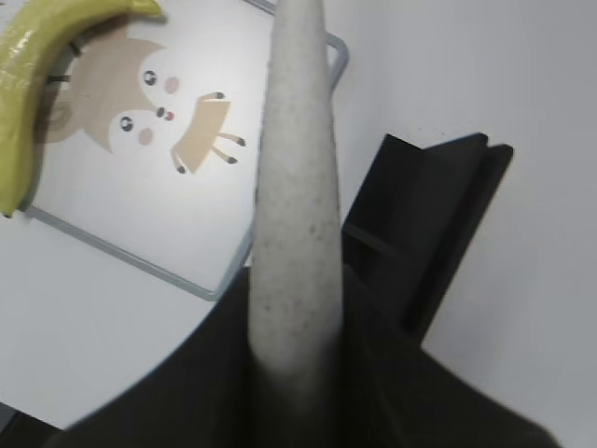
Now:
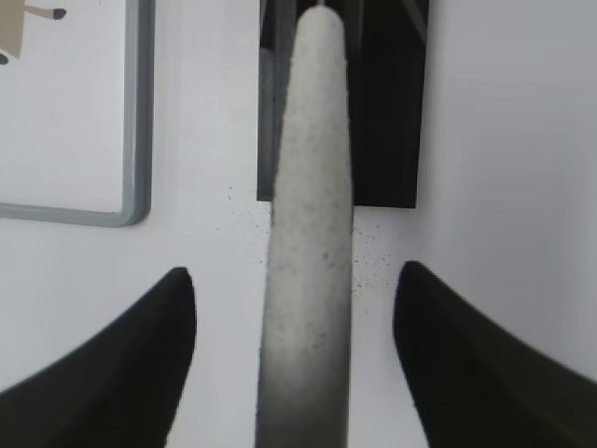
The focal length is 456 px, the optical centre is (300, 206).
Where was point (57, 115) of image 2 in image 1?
[201, 216]
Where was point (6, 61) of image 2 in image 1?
[184, 172]
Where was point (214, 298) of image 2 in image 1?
hidden
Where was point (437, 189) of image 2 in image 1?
hidden
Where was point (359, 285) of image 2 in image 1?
hidden
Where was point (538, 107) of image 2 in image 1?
[479, 322]
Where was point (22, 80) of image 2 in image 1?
[187, 187]
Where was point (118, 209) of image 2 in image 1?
[213, 290]
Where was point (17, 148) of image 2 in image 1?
[163, 225]
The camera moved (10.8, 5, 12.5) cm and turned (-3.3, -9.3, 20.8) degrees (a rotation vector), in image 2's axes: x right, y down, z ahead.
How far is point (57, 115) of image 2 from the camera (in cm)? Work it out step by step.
In image 1: (201, 216)
Lens distortion: small
Without the rotation = (201, 216) rotated by (3.3, 9.3, -20.8) degrees = (280, 211)
Disparity in x = 280 − 57 = 223 px
Pixels from centre = 280 − 300 = -20 px
Depth = (focal length × move right − pixels from centre × move ahead) ÷ disparity = (456 × 10.8 − (-20) × 12.5) ÷ 223 = (4924.8 − (-250)) ÷ 223 = 5174.8 ÷ 223 = 23.2 cm
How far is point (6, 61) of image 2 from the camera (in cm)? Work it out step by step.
In image 1: (184, 172)
Lens distortion: small
Without the rotation = (184, 172) rotated by (3.3, 9.3, -20.8) degrees = (250, 177)
Disparity in x = 250 − 6 = 244 px
Pixels from centre = 250 − 300 = -50 px
Depth = (focal length × move right − pixels from centre × move ahead) ÷ disparity = (456 × 10.8 − (-50) × 12.5) ÷ 244 = (4924.8 − (-625)) ÷ 244 = 5549.8 ÷ 244 = 22.7 cm
